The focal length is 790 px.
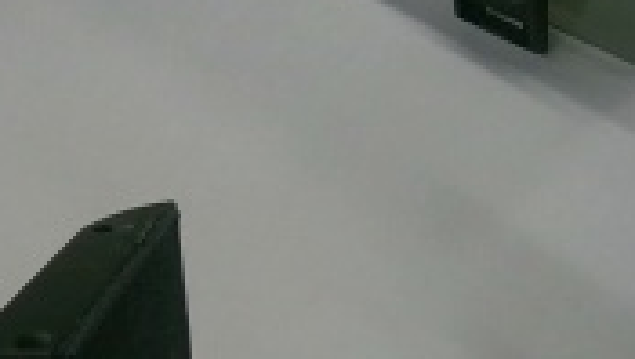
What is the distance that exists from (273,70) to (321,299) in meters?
0.075

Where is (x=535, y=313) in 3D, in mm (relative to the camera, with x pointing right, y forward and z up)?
(46, 160, -28)

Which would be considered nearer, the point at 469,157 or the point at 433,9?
the point at 469,157

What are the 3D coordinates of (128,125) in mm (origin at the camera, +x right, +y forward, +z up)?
(-54, 236, 15)

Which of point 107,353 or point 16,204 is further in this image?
point 16,204

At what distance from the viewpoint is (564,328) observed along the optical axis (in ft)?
0.512

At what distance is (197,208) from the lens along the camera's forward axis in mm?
208

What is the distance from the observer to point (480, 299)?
16.6 cm

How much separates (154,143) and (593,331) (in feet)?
0.431

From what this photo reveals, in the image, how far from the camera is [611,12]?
17.5 cm

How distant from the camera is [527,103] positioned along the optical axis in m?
0.190

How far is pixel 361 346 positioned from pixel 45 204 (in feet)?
0.355

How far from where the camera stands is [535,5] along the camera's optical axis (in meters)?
0.181

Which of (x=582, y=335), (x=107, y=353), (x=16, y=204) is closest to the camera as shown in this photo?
(x=107, y=353)

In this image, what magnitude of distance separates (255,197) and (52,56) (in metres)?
0.102

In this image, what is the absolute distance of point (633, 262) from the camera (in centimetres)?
15.8

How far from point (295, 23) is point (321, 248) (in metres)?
0.076

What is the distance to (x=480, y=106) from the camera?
0.638 feet

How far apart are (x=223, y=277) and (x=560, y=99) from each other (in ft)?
0.301

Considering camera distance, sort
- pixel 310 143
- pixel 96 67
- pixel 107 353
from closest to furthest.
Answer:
pixel 107 353 < pixel 310 143 < pixel 96 67

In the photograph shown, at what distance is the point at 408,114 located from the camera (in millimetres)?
201

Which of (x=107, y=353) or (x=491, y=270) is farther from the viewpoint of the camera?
(x=491, y=270)

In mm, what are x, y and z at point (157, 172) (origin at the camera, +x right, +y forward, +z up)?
(-43, 221, 1)
